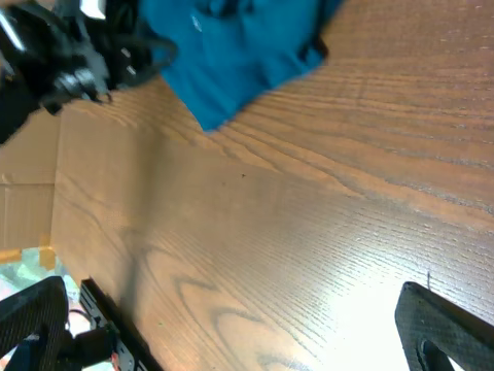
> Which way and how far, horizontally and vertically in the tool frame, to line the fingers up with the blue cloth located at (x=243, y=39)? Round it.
It's 1 centimetre to the right and 6 centimetres up in the gripper's frame.
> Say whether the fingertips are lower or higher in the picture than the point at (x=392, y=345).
In the picture, the fingertips appear higher than the point at (x=392, y=345).
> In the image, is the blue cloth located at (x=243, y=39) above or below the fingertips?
In the image, the blue cloth located at (x=243, y=39) is above the fingertips.
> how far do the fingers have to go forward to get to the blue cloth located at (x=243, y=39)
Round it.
The blue cloth located at (x=243, y=39): 34 centimetres.
